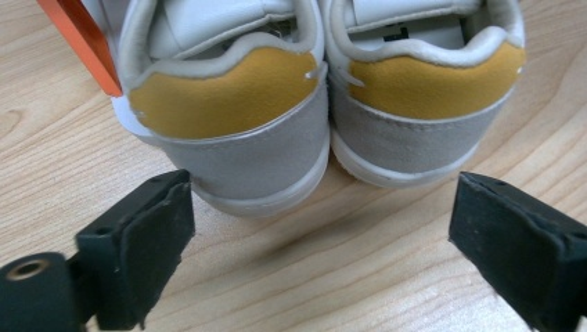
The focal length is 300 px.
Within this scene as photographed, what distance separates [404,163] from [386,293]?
0.203 ft

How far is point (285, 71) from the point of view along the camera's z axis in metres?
0.070

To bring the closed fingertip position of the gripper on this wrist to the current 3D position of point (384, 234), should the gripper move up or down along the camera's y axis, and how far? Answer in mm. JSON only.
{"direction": "down", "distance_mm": 23}

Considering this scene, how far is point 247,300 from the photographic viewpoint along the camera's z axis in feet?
0.422

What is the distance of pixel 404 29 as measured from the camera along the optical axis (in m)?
0.107

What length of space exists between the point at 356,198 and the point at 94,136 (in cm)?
13.7

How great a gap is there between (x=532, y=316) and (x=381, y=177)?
55 mm

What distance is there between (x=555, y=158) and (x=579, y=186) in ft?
0.049

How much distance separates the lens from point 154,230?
7.1 cm

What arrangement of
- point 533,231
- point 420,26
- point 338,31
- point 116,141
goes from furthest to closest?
point 116,141
point 420,26
point 338,31
point 533,231

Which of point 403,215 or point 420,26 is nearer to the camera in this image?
point 420,26

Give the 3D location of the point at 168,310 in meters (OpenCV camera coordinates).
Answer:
(-0.054, 0.062, 0.129)

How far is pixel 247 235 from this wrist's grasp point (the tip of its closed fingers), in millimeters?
45

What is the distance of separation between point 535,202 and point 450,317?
75 millimetres

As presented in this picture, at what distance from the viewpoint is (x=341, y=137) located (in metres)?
0.107

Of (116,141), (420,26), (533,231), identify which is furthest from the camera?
(116,141)

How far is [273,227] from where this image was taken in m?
0.137

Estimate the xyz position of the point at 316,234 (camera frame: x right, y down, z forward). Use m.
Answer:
(0.010, 0.031, 0.135)

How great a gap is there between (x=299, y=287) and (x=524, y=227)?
0.290ft

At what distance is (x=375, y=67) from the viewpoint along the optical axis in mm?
73

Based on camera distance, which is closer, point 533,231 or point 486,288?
point 533,231

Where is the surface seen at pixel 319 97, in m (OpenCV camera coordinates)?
(0.007, -0.020, 0.087)

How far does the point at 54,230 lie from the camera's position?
14.2 cm

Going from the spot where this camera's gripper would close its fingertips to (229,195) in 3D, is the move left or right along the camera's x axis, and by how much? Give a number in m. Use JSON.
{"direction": "left", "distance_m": 0.032}

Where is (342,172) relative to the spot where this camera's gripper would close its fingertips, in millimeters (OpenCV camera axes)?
(14, -5, 29)

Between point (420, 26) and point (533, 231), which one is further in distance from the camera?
point (420, 26)

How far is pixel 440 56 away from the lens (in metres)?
0.065
